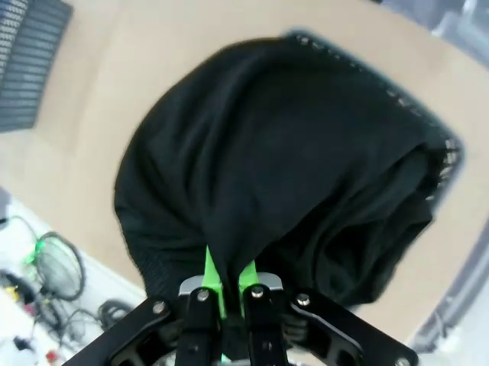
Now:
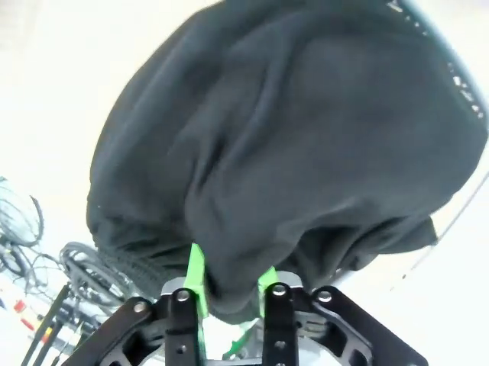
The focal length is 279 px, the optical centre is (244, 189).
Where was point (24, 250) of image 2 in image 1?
[63, 304]
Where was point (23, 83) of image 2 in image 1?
[78, 149]
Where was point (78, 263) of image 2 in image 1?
[116, 319]
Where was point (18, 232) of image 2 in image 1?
[60, 286]
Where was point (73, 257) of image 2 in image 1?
[112, 313]
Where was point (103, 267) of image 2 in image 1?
hidden
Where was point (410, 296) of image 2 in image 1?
[450, 355]
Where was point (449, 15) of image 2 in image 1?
[430, 67]
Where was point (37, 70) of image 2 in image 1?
[91, 140]
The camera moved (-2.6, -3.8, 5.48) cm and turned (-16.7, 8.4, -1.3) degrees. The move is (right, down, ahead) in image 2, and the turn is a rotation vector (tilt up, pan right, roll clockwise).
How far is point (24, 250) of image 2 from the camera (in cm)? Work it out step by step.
In image 1: (63, 304)
Lens distortion: too large to triangulate
Depth ≈ 67.2 cm
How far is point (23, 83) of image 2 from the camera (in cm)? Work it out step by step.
In image 1: (78, 149)
Lens distortion: too large to triangulate
Depth ≈ 30.6 cm
